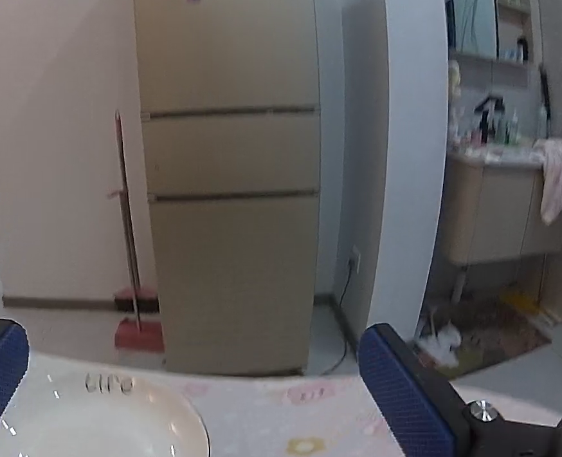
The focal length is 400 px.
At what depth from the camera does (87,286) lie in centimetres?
167.0

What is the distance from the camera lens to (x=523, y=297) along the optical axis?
193.4cm

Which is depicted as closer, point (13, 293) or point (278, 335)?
point (278, 335)

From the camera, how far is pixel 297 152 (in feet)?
3.719

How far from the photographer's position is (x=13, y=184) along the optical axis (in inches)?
57.87

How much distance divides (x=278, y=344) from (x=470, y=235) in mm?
827

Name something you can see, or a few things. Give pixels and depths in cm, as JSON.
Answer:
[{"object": "washbasin cabinet", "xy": [506, 212], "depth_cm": 139.4}]

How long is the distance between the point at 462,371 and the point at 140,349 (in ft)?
4.345

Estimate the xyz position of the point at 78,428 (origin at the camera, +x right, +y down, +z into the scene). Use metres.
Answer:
(-0.174, 0.189, 0.295)

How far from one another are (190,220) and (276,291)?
14.30 inches

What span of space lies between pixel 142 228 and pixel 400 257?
0.973 metres

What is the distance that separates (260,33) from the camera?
1.004 meters

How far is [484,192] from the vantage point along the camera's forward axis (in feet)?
4.390

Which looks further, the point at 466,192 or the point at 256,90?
the point at 466,192

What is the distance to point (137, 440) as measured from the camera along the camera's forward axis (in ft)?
0.981

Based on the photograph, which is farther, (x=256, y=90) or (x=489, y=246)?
(x=489, y=246)

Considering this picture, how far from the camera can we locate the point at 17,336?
0.088m

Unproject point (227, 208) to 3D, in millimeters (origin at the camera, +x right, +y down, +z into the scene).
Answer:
(-155, -57, 1151)
